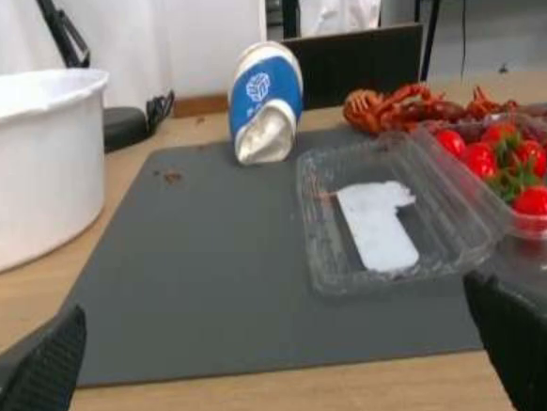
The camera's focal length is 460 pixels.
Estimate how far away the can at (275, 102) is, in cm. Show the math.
Actual span ≈ 8.4 cm
Opposite edges: (228, 102), (302, 102)
Span in pixels = 302 - 228 = 74 px
Depth = focal length * actual span / span in pixels = 460 * 8.4 / 74 = 52.2 cm
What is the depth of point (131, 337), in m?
0.26
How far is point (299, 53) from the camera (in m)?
0.66
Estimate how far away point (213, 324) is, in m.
0.26
